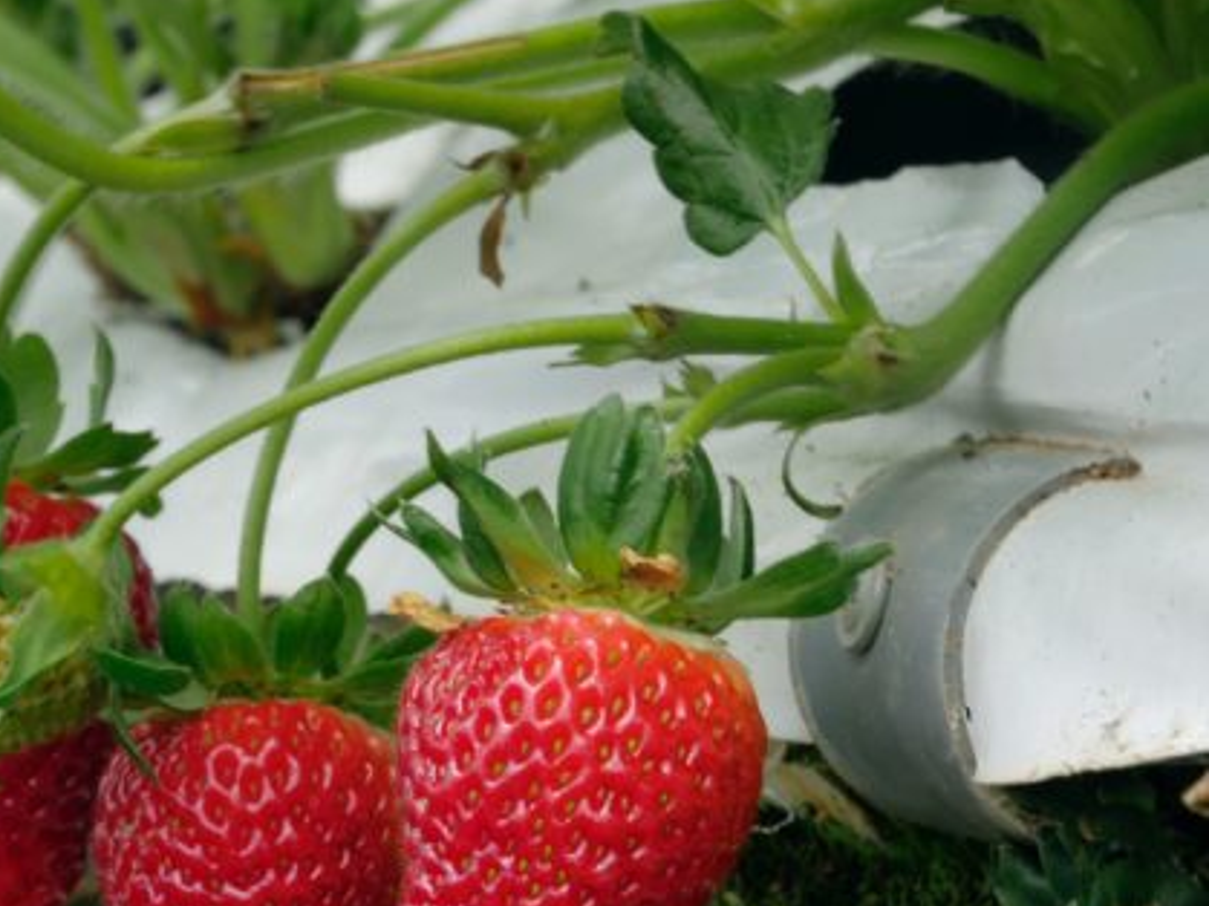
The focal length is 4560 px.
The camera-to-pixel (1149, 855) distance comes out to 42.1 cm.
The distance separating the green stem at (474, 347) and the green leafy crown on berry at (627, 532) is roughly 3.7 cm.
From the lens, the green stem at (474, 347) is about 44.9 cm away.
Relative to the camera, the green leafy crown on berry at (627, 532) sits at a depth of 42.1 cm.
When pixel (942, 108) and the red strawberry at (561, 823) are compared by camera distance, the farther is pixel (942, 108).
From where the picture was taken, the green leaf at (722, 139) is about 44.6 cm away.
